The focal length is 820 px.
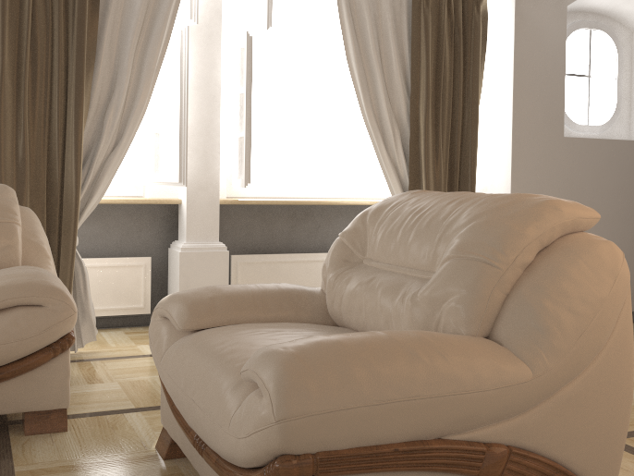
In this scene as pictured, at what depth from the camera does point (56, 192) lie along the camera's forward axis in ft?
13.9

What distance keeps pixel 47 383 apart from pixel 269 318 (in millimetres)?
925

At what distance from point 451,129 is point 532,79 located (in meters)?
0.63

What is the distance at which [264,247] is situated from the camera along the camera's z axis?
550 cm

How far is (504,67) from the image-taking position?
5187 mm

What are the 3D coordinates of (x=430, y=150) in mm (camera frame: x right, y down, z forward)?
(689, -534, 4940)

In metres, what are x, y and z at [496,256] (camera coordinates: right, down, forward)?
(0.46, 0.05, 2.06)

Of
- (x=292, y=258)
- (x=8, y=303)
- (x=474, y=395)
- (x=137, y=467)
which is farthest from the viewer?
(x=292, y=258)

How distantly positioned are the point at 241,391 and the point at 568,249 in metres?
0.90

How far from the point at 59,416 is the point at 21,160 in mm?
1552

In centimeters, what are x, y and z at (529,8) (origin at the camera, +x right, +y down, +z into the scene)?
(135, -146, 511)

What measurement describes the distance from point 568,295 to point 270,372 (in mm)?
775

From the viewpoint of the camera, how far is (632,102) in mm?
5775

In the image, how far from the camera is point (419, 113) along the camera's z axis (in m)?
4.98

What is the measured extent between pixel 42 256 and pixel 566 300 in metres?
2.41

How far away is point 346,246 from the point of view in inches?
109

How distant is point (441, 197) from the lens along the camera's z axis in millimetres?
2543

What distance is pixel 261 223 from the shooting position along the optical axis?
5479 millimetres

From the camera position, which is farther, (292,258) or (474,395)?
(292,258)

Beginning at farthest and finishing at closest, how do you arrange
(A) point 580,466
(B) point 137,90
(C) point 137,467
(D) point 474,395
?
(B) point 137,90 → (C) point 137,467 → (A) point 580,466 → (D) point 474,395

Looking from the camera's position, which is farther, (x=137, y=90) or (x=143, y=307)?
(x=143, y=307)

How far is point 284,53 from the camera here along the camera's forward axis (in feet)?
18.3

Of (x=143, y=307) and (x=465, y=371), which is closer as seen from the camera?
(x=465, y=371)
